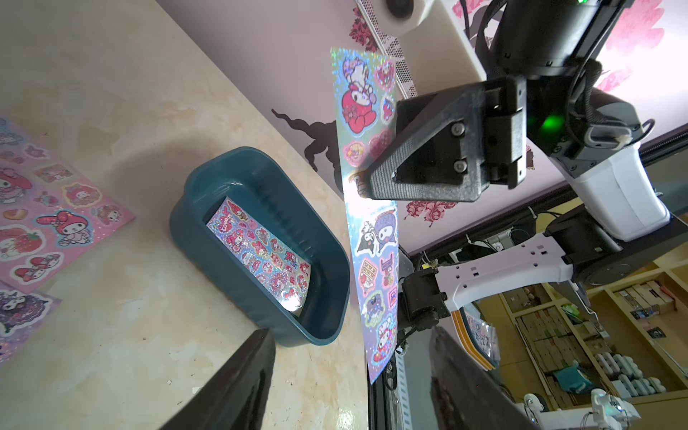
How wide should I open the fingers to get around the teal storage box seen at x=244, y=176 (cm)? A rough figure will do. ~17 cm
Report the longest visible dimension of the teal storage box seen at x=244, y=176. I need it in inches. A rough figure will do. ~9 in
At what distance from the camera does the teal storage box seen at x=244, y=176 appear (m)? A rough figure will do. ~0.35 m
